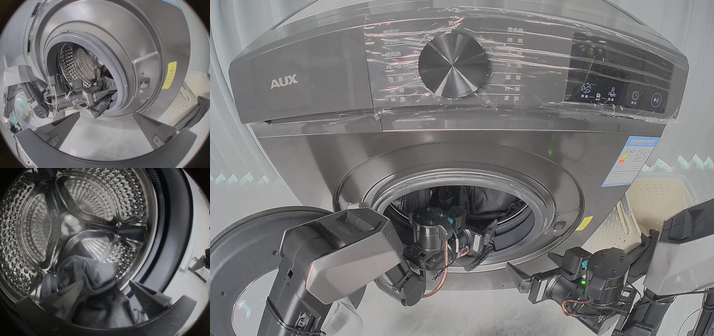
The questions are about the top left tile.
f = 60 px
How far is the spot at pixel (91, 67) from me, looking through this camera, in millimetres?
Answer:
451 millimetres
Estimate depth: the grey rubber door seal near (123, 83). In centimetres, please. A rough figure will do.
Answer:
11 centimetres
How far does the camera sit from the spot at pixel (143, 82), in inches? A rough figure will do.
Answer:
4 inches
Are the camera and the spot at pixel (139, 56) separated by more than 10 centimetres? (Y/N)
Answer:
N
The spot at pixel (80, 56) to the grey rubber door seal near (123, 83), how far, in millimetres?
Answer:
453 millimetres
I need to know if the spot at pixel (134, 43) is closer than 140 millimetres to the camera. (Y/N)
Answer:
Y
